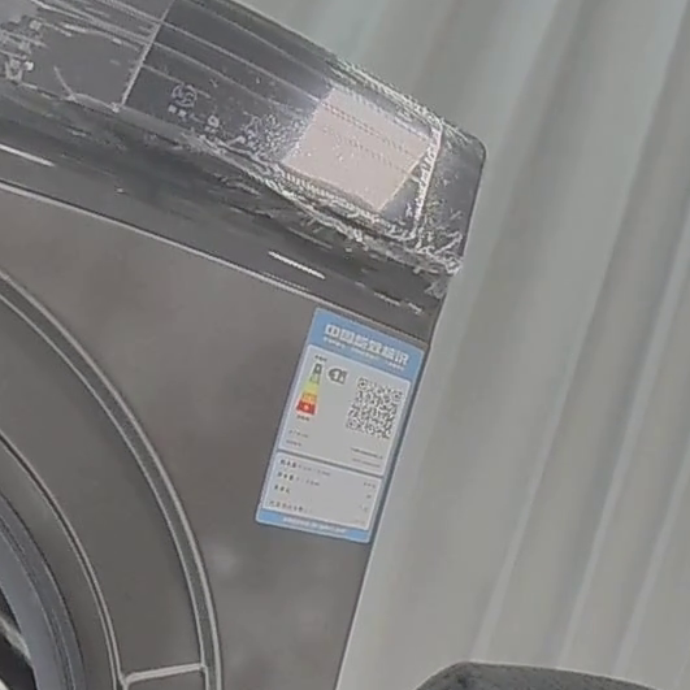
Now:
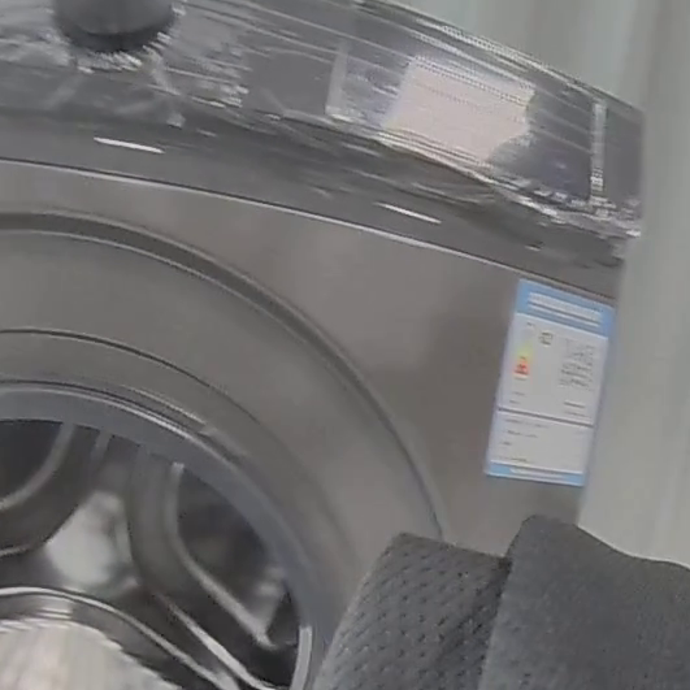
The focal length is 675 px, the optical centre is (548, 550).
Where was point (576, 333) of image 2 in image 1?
[374, 373]
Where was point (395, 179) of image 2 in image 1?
[190, 184]
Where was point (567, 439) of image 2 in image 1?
[352, 489]
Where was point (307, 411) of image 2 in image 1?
[58, 430]
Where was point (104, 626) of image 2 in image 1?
out of view
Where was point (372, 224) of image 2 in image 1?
[153, 229]
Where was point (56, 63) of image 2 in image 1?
out of view
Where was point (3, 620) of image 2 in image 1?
out of view
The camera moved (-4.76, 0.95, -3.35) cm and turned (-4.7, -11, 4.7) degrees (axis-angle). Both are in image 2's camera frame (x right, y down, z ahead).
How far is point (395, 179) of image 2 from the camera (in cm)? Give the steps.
In image 1: (190, 184)
Lens distortion: too large to triangulate
Depth ≈ 29.6 cm
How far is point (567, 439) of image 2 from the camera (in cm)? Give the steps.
In image 1: (352, 489)
Lens distortion: small
With the camera's turn undone = (352, 489) rotated by (4.7, 11, -4.7) degrees = (479, 447)
Disparity in x = 479 - 567 = -88 px
Pixels from centre = 479 - 548 = -69 px
Depth = (focal length · move right - pixels from centre · move ahead) / disparity = (675 · (-4.76) - (-69) · (-3.35)) / (-88) = (-3213 - 231.15) / (-88) = -3444.15 / (-88) = 39.1 cm
